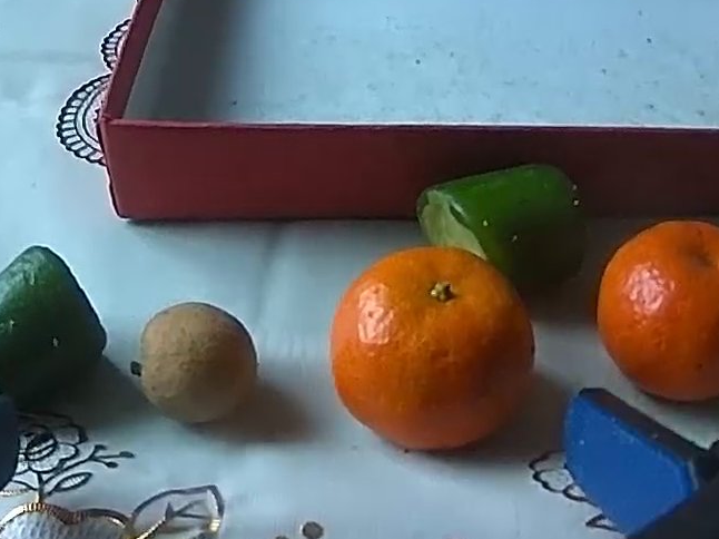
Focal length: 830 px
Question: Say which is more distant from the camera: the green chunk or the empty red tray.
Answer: The empty red tray is further away.

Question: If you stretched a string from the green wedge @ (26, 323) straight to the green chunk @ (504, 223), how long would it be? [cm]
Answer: Estimated: 11.1 cm.

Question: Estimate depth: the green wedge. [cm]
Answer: 17.2 cm or so.

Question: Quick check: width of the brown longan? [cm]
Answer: 2.5 cm

